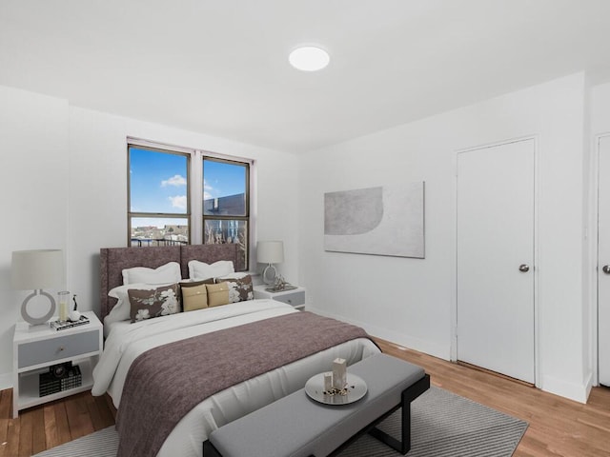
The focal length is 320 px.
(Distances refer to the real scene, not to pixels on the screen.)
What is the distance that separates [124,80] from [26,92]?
0.94 m

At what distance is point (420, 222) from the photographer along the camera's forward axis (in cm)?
349

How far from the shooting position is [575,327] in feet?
8.22

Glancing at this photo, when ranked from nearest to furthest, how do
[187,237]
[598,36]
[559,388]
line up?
[598,36] → [559,388] → [187,237]

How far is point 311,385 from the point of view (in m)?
1.85

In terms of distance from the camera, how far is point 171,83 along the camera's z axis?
2.62 metres

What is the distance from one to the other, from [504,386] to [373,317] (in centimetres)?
153

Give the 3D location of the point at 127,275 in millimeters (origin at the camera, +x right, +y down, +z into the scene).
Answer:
(-1729, 459, 3135)

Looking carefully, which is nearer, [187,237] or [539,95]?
[539,95]

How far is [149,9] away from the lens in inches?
69.2

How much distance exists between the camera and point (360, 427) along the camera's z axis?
1.67 meters

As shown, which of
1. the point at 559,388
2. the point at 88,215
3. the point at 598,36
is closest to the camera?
the point at 598,36

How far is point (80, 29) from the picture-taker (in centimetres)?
192

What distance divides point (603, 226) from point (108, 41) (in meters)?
3.93

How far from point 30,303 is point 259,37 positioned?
284 centimetres

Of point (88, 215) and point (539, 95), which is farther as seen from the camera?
point (88, 215)

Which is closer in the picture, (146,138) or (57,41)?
(57,41)

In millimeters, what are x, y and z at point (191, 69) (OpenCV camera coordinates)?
(-850, -1185, 2406)

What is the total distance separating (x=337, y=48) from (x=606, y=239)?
265cm

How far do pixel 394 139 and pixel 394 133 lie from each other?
7 cm

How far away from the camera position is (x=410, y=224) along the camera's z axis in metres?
3.57

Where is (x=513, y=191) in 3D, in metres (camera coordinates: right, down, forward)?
(1.83, -0.32, 2.83)

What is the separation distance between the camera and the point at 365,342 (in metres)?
2.54
